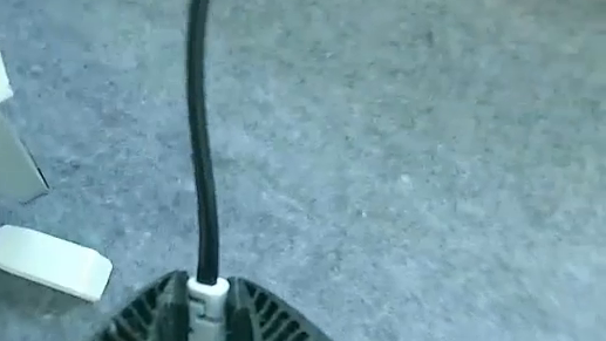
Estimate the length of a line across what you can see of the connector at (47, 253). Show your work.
True span: about 2.0 cm
Edges: (37, 284), (53, 237)
Apparent span = sqrt((53 - 37)^2 + (284 - 237)^2) = 50 px
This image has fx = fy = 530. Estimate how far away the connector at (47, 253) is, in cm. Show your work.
Distance from the camera = focal length * true span / apparent span = 530 * 2.0 / 50 = 21.2 cm
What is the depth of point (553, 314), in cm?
26.4
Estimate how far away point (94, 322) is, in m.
0.248
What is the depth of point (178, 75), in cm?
29.7
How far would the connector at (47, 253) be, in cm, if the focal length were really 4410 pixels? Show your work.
Distance from the camera = focal length * true span / apparent span = 4410 * 2.0 / 50 = 176.4 cm
